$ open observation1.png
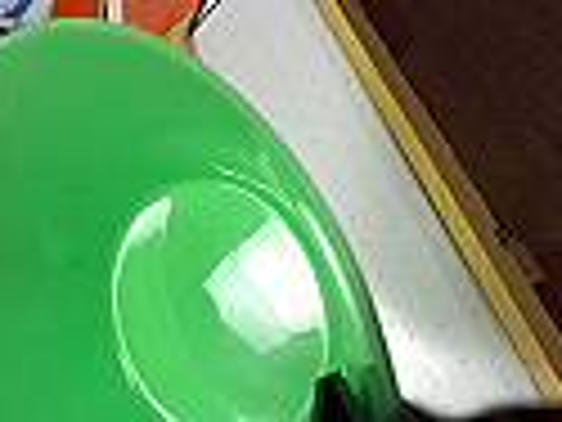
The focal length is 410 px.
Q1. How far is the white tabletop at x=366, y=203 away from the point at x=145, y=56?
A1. 8.8 inches

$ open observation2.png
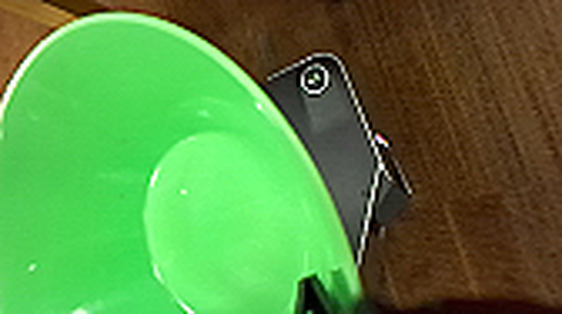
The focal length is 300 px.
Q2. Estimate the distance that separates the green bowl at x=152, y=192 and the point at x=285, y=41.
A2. 31.7 inches

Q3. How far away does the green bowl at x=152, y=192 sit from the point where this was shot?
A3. 7.3 inches

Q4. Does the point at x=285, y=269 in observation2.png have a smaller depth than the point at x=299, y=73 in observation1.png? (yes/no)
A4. yes

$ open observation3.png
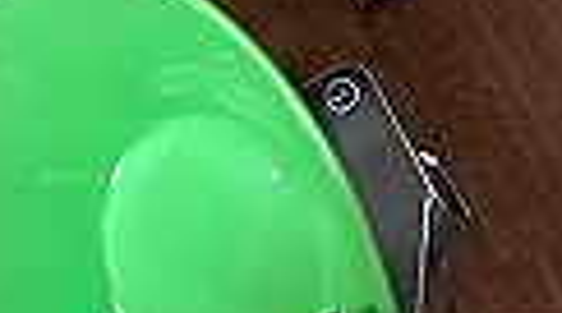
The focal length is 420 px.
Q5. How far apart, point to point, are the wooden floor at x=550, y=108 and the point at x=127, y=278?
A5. 32.8 inches

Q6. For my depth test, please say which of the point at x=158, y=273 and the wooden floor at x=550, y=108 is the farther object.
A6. the wooden floor at x=550, y=108

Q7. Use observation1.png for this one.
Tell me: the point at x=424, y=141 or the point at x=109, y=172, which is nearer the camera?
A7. the point at x=109, y=172

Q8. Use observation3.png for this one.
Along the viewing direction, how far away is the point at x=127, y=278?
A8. 7.4 inches

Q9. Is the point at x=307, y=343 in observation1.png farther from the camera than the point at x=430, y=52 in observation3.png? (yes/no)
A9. no

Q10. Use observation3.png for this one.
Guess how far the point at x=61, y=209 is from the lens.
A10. 7.3 inches

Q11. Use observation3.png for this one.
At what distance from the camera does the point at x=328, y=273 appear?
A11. 6.2 inches

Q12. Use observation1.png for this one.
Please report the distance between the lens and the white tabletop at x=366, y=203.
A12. 12.3 inches

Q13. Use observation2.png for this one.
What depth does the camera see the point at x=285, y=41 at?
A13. 35.3 inches

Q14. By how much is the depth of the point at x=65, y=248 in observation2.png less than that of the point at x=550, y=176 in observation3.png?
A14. 23.8 inches

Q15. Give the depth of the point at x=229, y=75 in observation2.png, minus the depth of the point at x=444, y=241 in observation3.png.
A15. -19.4 inches

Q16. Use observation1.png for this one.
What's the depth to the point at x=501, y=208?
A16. 36.9 inches

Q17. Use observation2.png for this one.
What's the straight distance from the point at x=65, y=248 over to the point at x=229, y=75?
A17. 5.6 inches

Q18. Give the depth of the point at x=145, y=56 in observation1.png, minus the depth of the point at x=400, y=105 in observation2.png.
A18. -25.6 inches

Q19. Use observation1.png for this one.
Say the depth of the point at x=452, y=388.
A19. 10.7 inches

